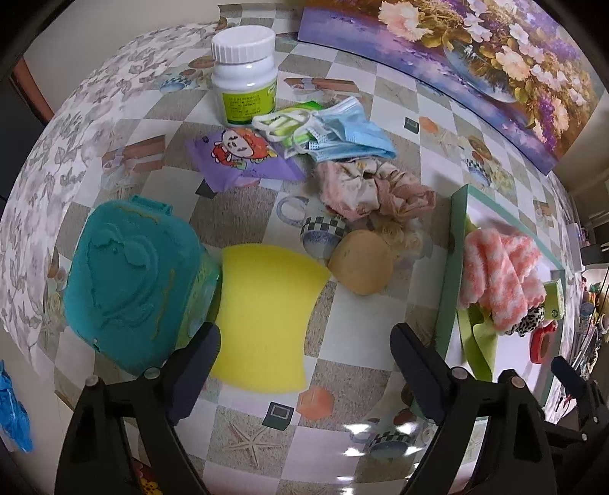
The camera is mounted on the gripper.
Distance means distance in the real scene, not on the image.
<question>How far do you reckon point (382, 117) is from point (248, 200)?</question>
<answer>The distance separating point (382, 117) and point (248, 200) is roughly 19.1 centimetres.</answer>
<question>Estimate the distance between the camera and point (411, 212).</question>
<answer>Measured from the camera, point (411, 212) is 18.0 centimetres away.</answer>
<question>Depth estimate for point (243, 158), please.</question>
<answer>The distance between the lens and point (243, 158) is 14.6 centimetres.</answer>
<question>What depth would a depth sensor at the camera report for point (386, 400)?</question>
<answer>The estimated depth of point (386, 400) from the camera is 16.8 centimetres.</answer>
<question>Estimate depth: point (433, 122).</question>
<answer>Point (433, 122) is at a depth of 24.3 centimetres.</answer>
